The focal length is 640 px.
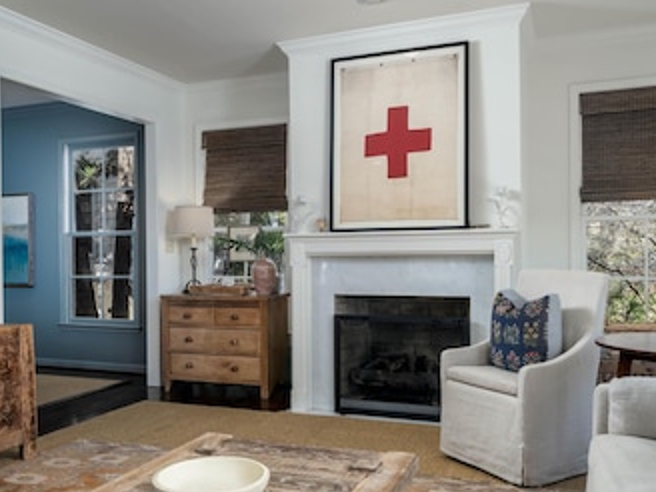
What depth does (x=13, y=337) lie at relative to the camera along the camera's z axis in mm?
3133

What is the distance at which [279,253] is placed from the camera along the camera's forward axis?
199 inches

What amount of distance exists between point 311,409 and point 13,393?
73.3 inches

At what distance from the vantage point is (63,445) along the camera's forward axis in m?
3.40

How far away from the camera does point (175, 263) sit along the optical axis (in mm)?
5217

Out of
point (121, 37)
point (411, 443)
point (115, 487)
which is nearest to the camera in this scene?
point (115, 487)

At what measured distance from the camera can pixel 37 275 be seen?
6.02 meters

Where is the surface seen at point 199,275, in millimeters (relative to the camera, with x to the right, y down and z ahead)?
(-1073, 243, 5327)

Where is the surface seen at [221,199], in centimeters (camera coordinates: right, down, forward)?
(-87, -38, 520)

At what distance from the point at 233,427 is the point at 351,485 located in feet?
7.62

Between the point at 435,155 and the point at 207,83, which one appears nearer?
the point at 435,155

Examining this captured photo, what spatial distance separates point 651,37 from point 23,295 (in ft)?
18.3

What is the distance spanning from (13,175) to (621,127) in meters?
5.23

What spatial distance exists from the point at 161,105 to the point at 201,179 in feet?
2.15

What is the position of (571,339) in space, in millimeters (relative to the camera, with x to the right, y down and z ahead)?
(1196, 460, 3188)

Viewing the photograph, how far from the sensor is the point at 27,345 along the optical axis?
319 cm

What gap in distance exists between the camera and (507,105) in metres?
3.86

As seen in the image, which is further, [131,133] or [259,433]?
[131,133]

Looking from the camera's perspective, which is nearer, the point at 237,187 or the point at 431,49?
the point at 431,49

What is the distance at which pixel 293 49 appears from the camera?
433cm

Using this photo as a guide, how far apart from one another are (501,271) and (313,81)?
5.73 feet

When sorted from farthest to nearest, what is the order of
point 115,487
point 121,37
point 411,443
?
point 121,37 → point 411,443 → point 115,487

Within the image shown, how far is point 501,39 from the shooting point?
3.85 meters
